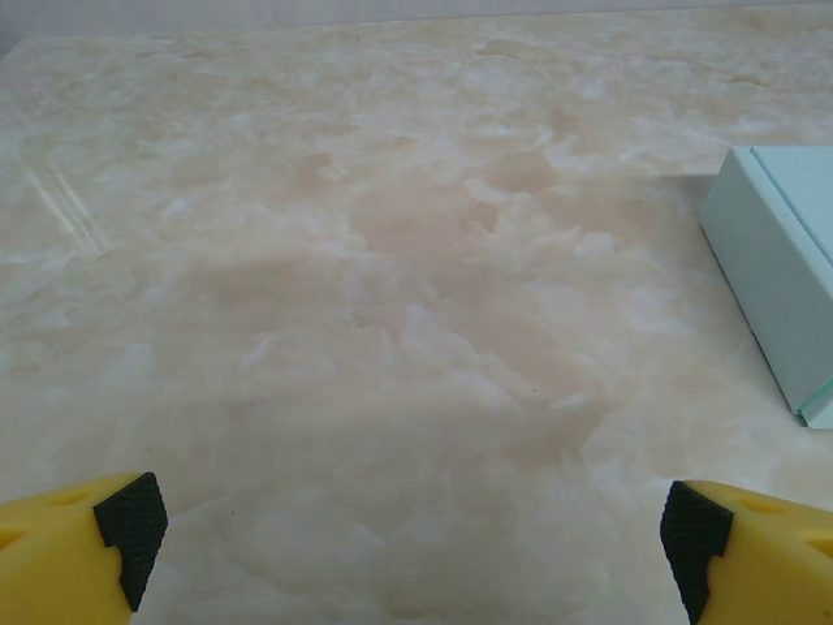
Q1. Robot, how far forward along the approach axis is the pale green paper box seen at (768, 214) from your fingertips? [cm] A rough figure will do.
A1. 11 centimetres

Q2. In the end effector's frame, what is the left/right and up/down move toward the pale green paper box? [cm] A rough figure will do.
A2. 13 centimetres to the right, 2 centimetres up

